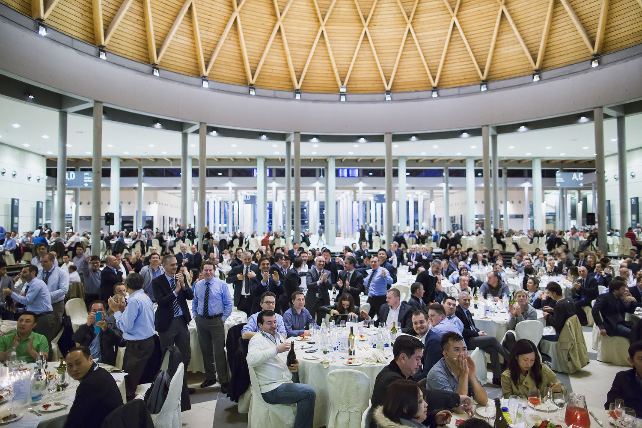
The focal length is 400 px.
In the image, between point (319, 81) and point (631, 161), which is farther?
point (631, 161)

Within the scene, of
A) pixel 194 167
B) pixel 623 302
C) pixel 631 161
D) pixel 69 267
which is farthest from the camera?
pixel 194 167

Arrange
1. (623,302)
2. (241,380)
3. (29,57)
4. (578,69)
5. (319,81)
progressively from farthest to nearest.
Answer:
1. (319,81)
2. (578,69)
3. (29,57)
4. (623,302)
5. (241,380)

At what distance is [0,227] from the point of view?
14.9 meters

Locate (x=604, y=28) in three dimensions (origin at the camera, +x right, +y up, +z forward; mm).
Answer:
(9377, 6136, 13086)

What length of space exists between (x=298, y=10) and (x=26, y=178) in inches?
631

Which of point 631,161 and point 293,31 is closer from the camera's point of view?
point 293,31

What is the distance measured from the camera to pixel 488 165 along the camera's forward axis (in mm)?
15883

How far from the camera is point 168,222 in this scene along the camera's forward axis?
3466 centimetres

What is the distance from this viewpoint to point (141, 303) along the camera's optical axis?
13.8ft

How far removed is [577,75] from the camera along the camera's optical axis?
544 inches

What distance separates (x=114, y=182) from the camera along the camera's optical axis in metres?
22.4

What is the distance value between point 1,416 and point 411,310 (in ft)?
13.6

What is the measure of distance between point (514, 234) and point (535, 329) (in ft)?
61.3

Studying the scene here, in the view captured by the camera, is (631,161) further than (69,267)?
Yes

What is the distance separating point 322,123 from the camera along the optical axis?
17.2 m

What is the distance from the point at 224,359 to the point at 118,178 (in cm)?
2056

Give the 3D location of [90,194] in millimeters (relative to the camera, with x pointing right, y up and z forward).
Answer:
(-18228, 1540, 31297)

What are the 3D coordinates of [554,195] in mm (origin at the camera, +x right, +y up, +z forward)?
(19894, 1547, 33656)

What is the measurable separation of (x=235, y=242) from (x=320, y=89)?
779 cm

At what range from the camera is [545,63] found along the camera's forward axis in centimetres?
1498

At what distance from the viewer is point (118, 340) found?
4.39 metres

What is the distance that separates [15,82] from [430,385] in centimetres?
1360
